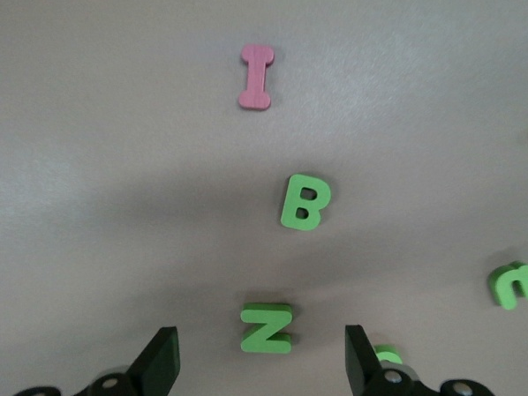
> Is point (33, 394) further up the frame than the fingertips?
no
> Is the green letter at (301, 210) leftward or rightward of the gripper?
right
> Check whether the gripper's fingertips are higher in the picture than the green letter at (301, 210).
no
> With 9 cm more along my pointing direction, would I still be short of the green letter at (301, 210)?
no
